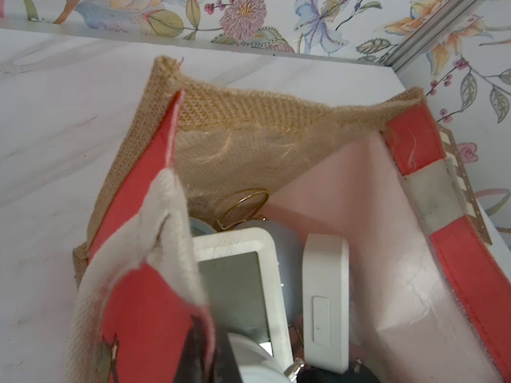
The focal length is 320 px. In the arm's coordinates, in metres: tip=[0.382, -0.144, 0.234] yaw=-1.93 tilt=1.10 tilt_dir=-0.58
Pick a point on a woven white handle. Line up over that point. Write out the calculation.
Woven white handle: at (152, 224)
Spot straight below the gripper: (105, 374)
Offset right in the picture ≈ -0.022 m, after correcting for the viewing angle (in raw pixels, the point is right of the landing spot)
Offset up in the picture ≈ 0.030 m
Picture right, in the arm's axes = (cos(yaw), sin(yaw)) = (cos(-1.93), sin(-1.93)) = (-0.352, -0.936)
Picture up, in the arm's axes = (-sin(yaw), cos(yaw)) = (0.936, -0.352)
Move = offset right × picture right + offset up × picture up = -0.022 × (-0.352, -0.936) + 0.030 × (0.936, -0.352) = (0.036, 0.010) m
Goal = tip + move = (0.382, -0.144) + (0.036, 0.010) = (0.418, -0.134) m
Length of the move = √(0.036² + 0.010²) = 0.037 m
Already lined up (within 0.02 m)? 0.037 ≥ 0.02, so no
